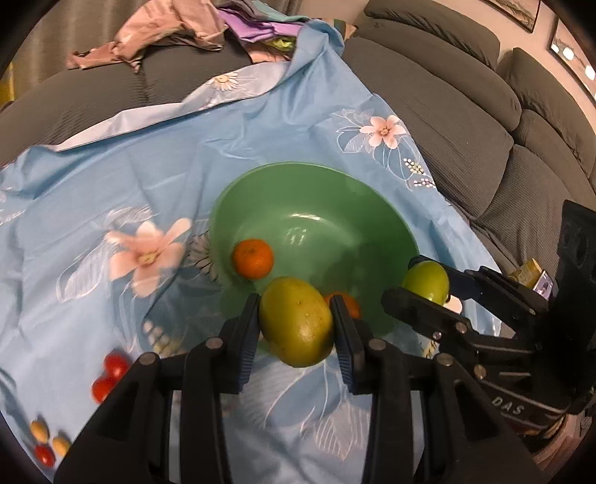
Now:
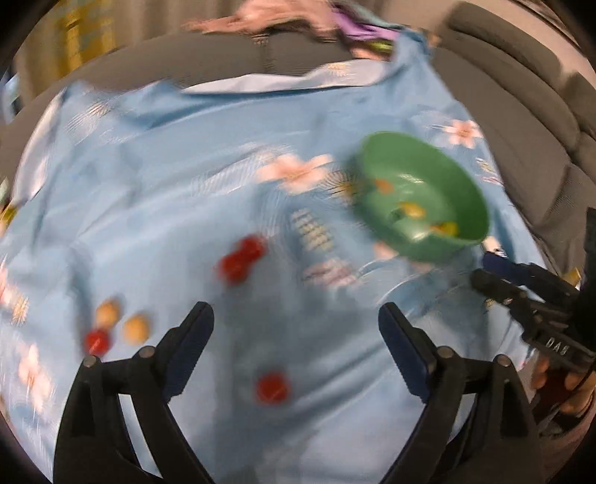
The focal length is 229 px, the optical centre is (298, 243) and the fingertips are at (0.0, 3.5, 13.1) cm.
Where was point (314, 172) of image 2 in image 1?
[169, 251]
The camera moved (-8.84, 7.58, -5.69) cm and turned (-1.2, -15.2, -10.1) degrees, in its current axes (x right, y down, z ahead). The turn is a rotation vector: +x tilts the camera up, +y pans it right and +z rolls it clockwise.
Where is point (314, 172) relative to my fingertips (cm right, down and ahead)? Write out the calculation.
In image 1: (169, 251)
Lens distortion: too large to triangulate
Depth ≈ 28.3 cm
Right of the camera ≈ 2.1 cm
Down from the camera ≈ -9.1 cm
From the fingertips = (right, down, depth) - fingertips = (2.1, -9.1, 28.3) - (0.0, 3.5, 13.1) = (2.1, -12.6, 15.2) cm
Between the fingers? no
